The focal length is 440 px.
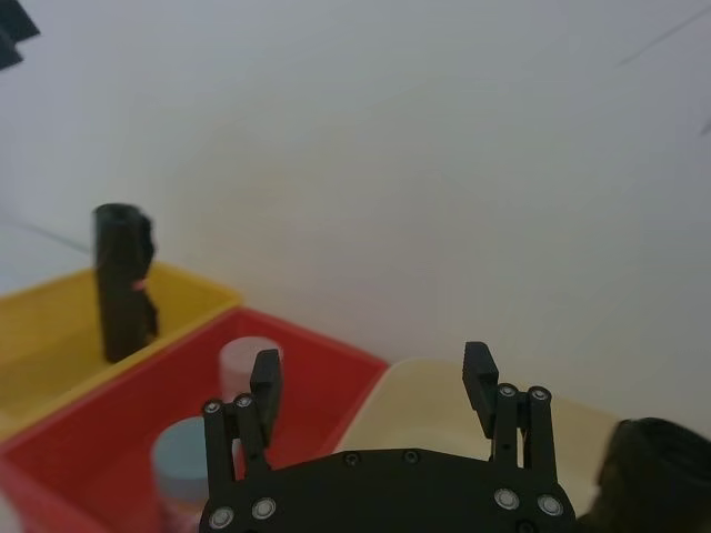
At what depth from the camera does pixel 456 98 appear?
15.55 inches

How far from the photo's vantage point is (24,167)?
26.54 inches

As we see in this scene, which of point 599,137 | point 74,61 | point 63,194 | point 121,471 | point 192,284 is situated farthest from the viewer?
point 63,194

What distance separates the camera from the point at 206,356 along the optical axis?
412mm

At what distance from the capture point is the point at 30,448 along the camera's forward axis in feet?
0.895

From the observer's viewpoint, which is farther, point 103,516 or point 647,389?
point 647,389

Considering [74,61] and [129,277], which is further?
[74,61]

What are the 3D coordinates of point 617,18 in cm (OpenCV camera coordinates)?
(20.2, -19.2, 33.4)

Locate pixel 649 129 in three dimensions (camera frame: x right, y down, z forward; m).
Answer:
(0.234, -0.110, 0.345)

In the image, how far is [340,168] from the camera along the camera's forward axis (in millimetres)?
461

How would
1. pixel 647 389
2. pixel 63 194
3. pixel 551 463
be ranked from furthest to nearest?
pixel 63 194
pixel 647 389
pixel 551 463

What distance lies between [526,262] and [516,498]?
34.3 cm

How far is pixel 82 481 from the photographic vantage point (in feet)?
1.040

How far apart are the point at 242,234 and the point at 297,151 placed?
0.132 meters

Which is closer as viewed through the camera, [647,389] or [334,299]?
[647,389]

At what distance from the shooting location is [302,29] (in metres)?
0.432

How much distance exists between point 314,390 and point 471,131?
28.7cm

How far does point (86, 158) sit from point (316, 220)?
371 millimetres

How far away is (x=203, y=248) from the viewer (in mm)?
573

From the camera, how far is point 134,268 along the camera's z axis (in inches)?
16.11

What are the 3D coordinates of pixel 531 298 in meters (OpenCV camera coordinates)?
(0.170, 0.031, 0.422)

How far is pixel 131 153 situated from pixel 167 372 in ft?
1.125

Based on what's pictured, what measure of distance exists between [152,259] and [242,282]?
0.150 metres
